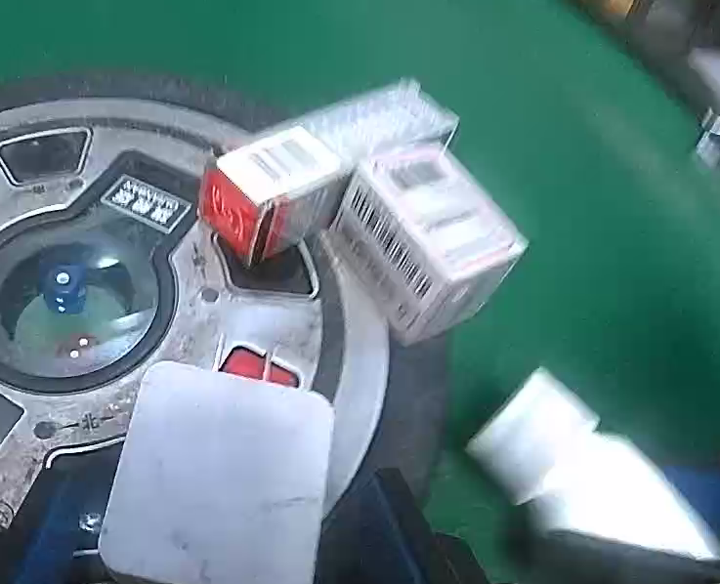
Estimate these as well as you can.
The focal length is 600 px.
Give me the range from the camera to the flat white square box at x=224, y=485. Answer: 0.119 meters.
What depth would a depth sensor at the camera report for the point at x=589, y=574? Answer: 0.130 meters.
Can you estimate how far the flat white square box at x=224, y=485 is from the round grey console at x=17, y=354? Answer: 0.076 meters.
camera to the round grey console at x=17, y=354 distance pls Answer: 0.146 meters.
